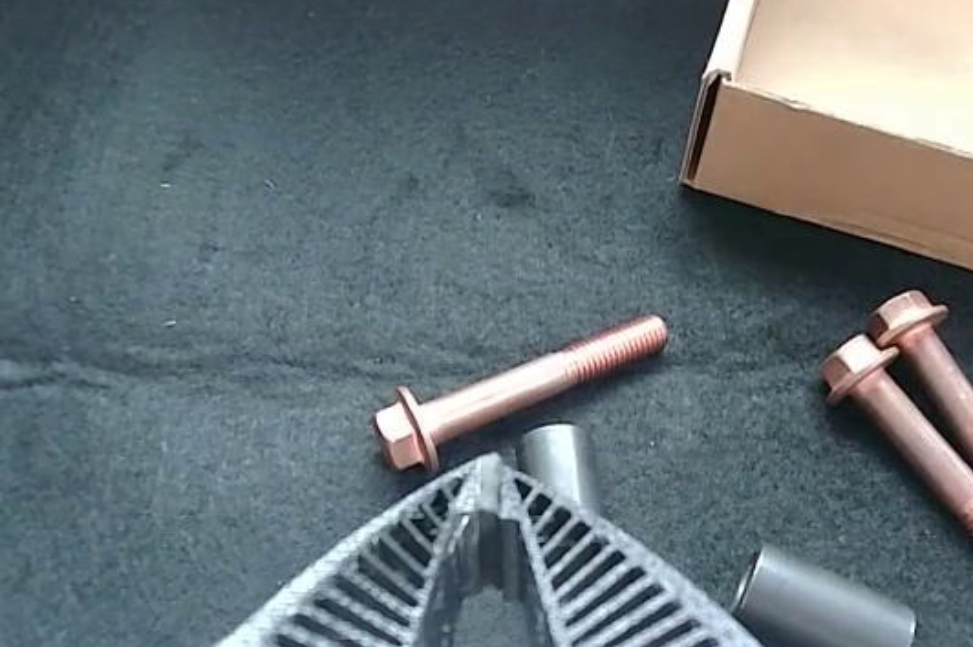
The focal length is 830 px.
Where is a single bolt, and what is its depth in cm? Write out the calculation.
Pixel: (520, 392)
Edge pixels: (378, 440), (621, 368)
Size in pixels = sqrt((621 - 378)**2 + (440 - 368)**2) = 253 px
True size ~ 5.9 cm
Depth = focal length * true size / size in pixels = 830 * 5.9 / 253 = 19.4 cm
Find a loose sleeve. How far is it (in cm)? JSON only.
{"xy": [564, 461], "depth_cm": 17.8}
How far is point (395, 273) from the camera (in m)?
0.198
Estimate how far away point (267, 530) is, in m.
0.166
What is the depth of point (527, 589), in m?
0.110
